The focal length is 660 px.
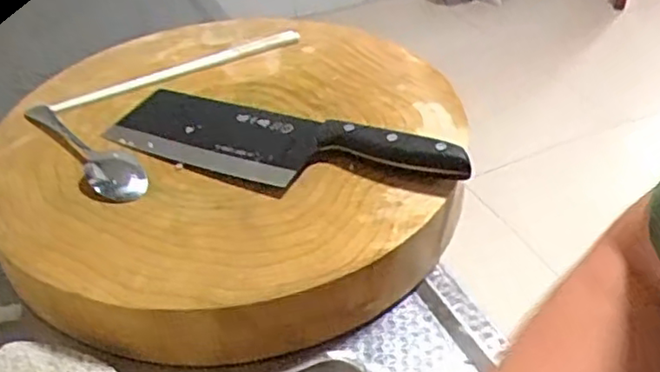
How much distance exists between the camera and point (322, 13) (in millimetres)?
2555

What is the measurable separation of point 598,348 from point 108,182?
353 millimetres

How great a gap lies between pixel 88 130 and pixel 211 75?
0.12m

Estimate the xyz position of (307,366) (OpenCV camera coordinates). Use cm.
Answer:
(-1.5, 12.0, 44.3)

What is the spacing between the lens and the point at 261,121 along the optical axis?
1.741 ft

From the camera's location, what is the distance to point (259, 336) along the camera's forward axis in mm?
428

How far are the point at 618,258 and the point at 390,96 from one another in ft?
1.01

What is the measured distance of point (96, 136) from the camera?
20.78 inches

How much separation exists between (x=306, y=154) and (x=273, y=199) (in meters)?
0.05

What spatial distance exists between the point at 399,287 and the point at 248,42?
0.29 meters

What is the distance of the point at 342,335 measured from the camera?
458 millimetres

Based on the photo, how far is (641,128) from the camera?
7.056 ft

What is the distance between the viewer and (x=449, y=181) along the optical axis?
1.572 ft

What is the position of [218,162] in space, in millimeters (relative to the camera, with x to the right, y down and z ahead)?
(-84, -18, 500)

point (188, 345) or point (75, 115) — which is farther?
point (75, 115)

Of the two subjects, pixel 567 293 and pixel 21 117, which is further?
pixel 21 117

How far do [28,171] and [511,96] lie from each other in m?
1.72

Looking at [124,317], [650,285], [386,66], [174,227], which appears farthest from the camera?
[386,66]

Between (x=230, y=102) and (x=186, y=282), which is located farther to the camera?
(x=230, y=102)

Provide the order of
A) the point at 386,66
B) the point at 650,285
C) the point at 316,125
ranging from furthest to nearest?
the point at 386,66 > the point at 316,125 > the point at 650,285

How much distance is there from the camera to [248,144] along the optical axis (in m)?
0.51

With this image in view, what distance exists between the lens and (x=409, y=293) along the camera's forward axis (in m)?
0.49

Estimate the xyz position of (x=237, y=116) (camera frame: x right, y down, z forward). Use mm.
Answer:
(-75, -56, 537)
